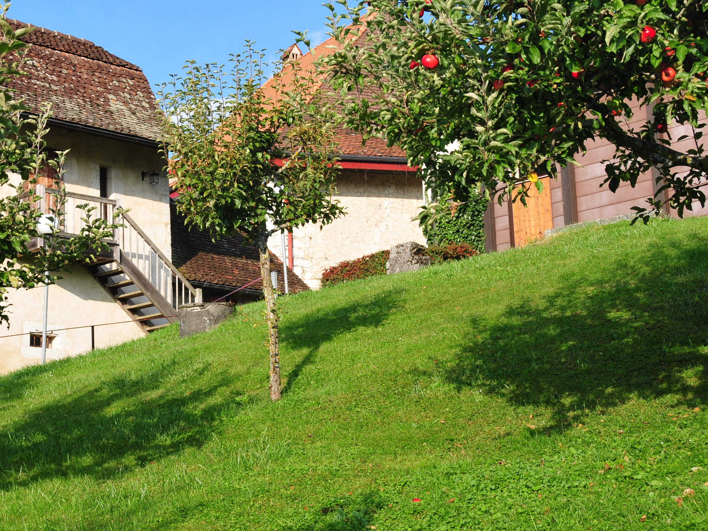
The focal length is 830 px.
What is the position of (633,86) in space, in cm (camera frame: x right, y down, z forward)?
(215, -138, 660)

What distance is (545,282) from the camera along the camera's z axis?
13539 mm

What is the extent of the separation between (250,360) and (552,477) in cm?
671

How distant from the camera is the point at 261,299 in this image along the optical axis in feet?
75.7

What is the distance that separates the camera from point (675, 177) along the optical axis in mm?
8054

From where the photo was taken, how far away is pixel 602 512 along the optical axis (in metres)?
6.09

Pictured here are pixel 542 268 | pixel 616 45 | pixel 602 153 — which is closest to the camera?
pixel 616 45

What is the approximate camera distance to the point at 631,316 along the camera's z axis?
10.5 m

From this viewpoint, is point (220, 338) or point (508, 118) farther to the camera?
point (220, 338)

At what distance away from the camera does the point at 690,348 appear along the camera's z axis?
901 centimetres

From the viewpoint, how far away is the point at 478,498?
21.8 ft

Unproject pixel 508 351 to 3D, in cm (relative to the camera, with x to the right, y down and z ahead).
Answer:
(184, 103, 1027)

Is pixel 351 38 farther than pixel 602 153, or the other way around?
pixel 602 153

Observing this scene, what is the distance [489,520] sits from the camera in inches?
247

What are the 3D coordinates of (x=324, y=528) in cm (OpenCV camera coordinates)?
(-23, 203, 651)

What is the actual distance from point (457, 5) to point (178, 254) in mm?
17823

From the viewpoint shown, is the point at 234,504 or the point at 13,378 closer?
the point at 234,504

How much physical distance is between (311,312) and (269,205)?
4.31 m

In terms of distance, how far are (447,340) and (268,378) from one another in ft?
8.13

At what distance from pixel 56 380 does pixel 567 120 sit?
11.4m

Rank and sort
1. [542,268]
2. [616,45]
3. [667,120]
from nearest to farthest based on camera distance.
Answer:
[616,45] → [667,120] → [542,268]

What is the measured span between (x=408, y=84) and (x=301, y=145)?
184 inches

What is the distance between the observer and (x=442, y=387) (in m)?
9.57
